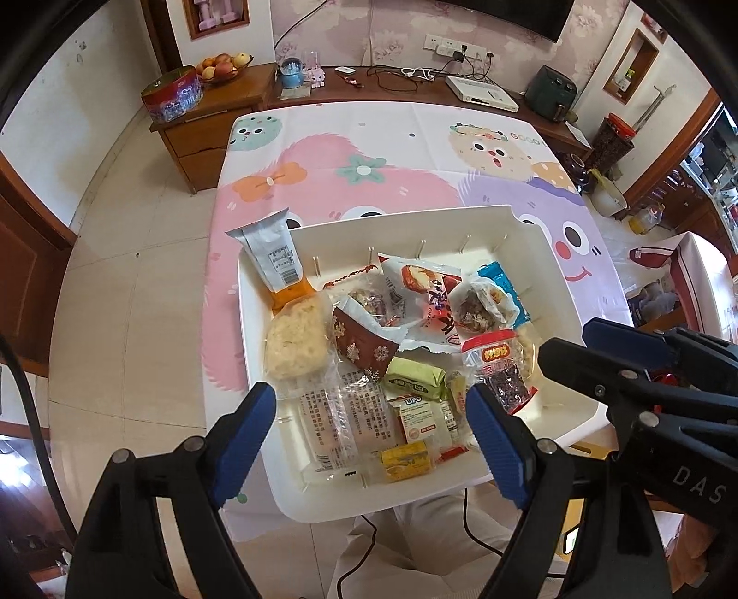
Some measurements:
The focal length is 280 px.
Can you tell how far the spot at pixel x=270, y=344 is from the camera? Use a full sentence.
The distance from the camera to the spot at pixel x=270, y=344 comes out to 0.245m.

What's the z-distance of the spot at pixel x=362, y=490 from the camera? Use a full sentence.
The spot at pixel x=362, y=490 appears at a camera distance of 0.218m.

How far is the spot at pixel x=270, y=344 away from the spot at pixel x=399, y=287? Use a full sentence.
A straight line from the spot at pixel x=270, y=344 to the spot at pixel x=399, y=287 would be 0.133m long.

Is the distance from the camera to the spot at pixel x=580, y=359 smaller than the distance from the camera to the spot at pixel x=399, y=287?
yes

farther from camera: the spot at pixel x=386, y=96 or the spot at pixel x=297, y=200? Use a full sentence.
Seen from the camera, of the spot at pixel x=386, y=96 and the spot at pixel x=297, y=200 the further one is the spot at pixel x=386, y=96.

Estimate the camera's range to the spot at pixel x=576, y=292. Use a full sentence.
The spot at pixel x=576, y=292 appears at a camera distance of 0.343m.

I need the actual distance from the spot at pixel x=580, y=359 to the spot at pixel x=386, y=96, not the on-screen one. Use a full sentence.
distance from the spot at pixel x=580, y=359 to the spot at pixel x=386, y=96 is roughly 1.255m

